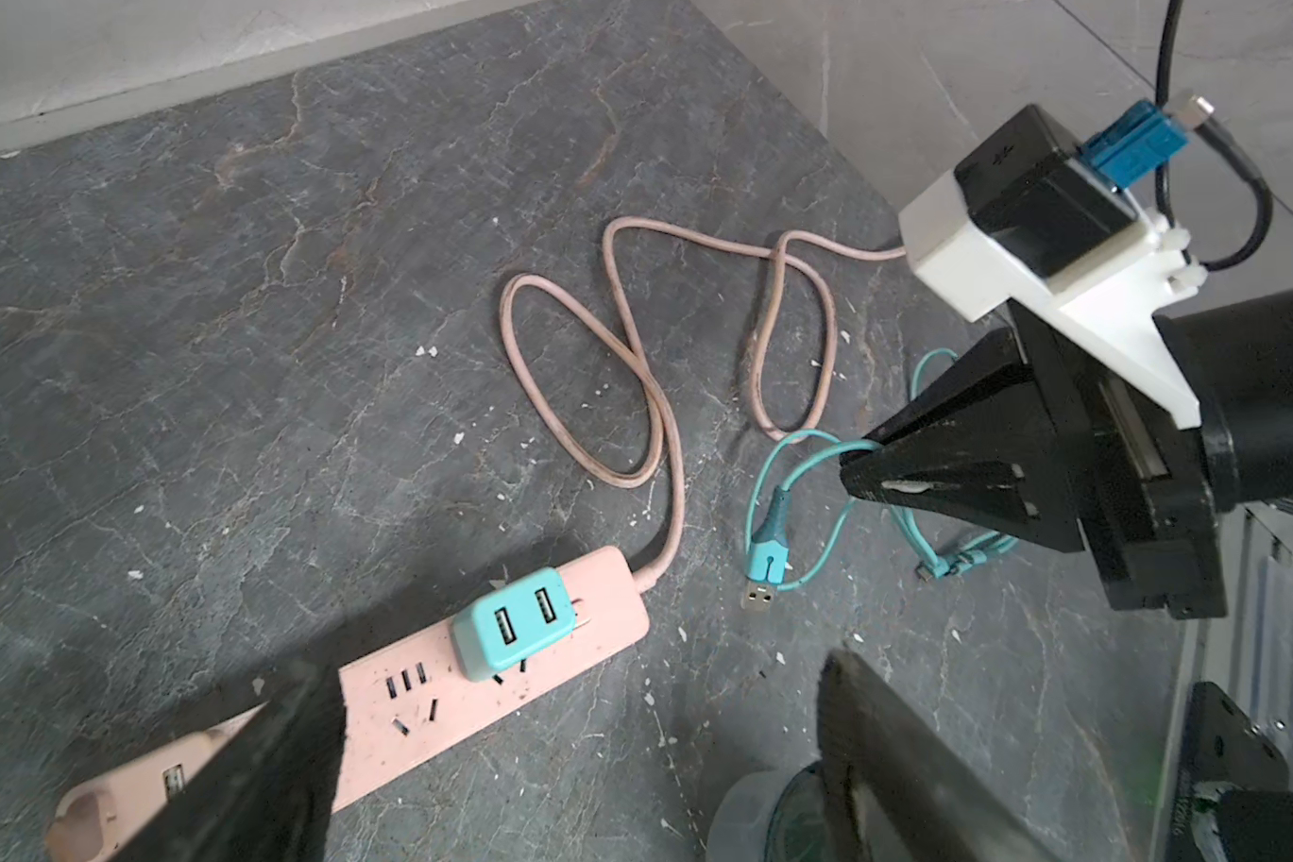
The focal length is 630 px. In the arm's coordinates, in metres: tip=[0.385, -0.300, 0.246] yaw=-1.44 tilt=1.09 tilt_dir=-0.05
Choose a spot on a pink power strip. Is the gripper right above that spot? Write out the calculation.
Pink power strip: at (414, 701)
Going straight down, the gripper lands at: (414, 760)
Error right in the image ~ -0.002 m
Error up in the image ~ 0.019 m
Image right, in the arm's axes = (cos(yaw), sin(yaw)) = (cos(-1.44), sin(-1.44)) = (0.130, -0.991)
Image up, in the arm's axes = (-sin(yaw), cos(yaw)) = (0.991, 0.130)
Move = error right * image right + error up * image up = -0.002 * (0.130, -0.991) + 0.019 * (0.991, 0.130) = (0.019, 0.004) m
Target = tip + move = (0.385, -0.300) + (0.019, 0.004) = (0.404, -0.296) m
Distance to move = sqrt(0.019**2 + 0.004**2) = 0.019 m
Lined up (within 0.02 m)? 0.019 < 0.02, so yes
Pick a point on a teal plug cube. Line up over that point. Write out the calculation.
Teal plug cube: at (520, 618)
Going straight down, the gripper lands at: (414, 760)
Error right in the image ~ 0.030 m
Error up in the image ~ 0.042 m
Image right, in the arm's axes = (cos(yaw), sin(yaw)) = (cos(-1.44), sin(-1.44)) = (0.130, -0.991)
Image up, in the arm's axes = (-sin(yaw), cos(yaw)) = (0.991, 0.130)
Move = error right * image right + error up * image up = 0.030 * (0.130, -0.991) + 0.042 * (0.991, 0.130) = (0.046, -0.024) m
Target = tip + move = (0.385, -0.300) + (0.046, -0.024) = (0.431, -0.324) m
Distance to move = sqrt(0.046**2 + (-0.024)**2) = 0.052 m
Already lined up (within 0.02 m)? 0.052 >= 0.02, so no
